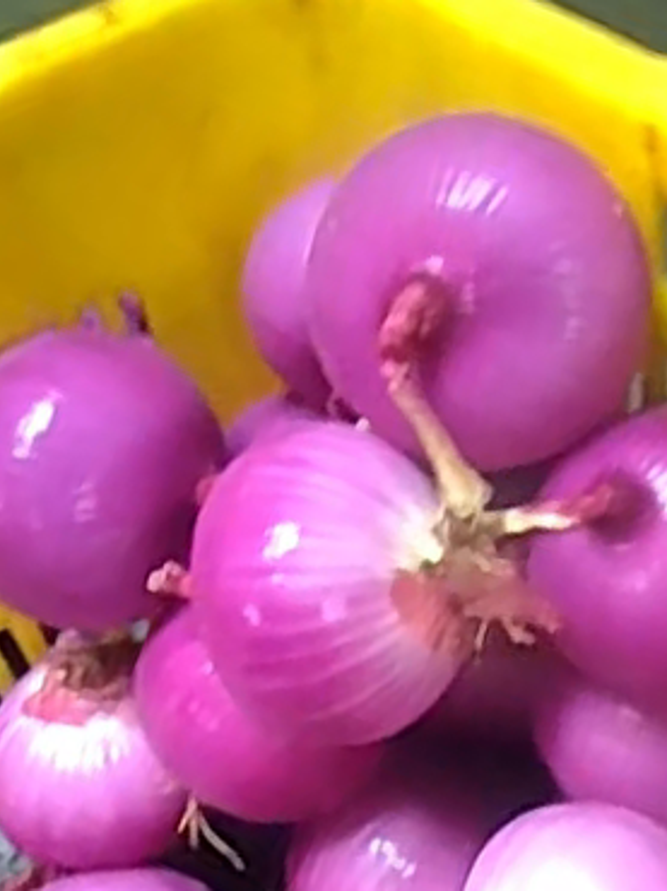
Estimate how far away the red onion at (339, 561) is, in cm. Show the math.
Edges: (328, 422), (331, 745)
Physical size ≈ 8.3 cm
Apparent size = √((331 − 328)² + (745 − 422)²) = 323 px
Focal length ≈ 1400 px
Distance = focal length × physical size ÷ apparent size = 1400 × 8.3 ÷ 323 = 36.0 cm
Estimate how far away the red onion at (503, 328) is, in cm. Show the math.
Edges: (480, 112), (480, 471)
Physical size ≈ 9.1 cm
Apparent size = 471 − 112 = 359 px
Distance = focal length × physical size ÷ apparent size = 1400 × 9.1 ÷ 359 = 35.5 cm
